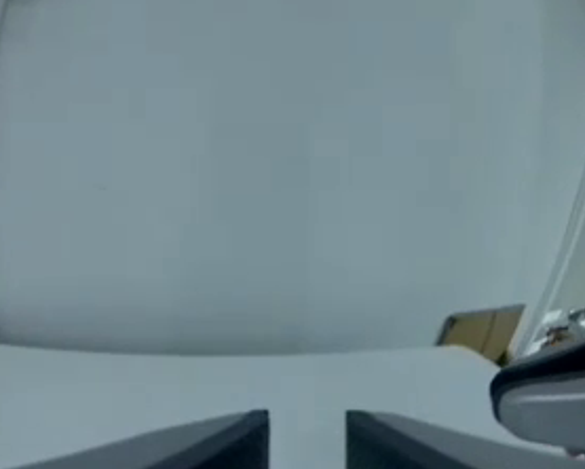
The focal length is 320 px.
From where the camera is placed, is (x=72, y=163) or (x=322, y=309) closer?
(x=72, y=163)

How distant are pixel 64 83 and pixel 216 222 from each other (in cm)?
28.9

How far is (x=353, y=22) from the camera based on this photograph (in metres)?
0.49

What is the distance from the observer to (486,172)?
766 mm

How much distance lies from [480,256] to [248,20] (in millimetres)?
855

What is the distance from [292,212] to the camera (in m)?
0.54

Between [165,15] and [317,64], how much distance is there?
0.788 ft

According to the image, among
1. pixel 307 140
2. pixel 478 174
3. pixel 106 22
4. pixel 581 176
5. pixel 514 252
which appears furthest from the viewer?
pixel 581 176

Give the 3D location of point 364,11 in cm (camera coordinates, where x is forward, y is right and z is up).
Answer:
(49.0, 12.0, 39.3)

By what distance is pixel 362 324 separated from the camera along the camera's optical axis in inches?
27.22

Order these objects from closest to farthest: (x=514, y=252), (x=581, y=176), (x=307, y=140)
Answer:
(x=307, y=140)
(x=514, y=252)
(x=581, y=176)

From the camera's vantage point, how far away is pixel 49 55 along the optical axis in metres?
0.33

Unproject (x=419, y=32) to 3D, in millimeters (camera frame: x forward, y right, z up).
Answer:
(551, 245, 406)

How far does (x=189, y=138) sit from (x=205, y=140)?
25 millimetres

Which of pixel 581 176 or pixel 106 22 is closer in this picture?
pixel 106 22

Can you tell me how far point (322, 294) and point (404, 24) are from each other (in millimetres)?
552

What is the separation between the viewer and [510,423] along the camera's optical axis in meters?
0.11

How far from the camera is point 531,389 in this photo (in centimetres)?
10.9

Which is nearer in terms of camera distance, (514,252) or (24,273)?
(24,273)

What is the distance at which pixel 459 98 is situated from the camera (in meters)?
0.65

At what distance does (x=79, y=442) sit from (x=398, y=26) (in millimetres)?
781

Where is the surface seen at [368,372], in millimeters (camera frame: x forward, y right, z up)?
(487, 125, -229)

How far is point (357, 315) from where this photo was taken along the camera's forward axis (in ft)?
2.23
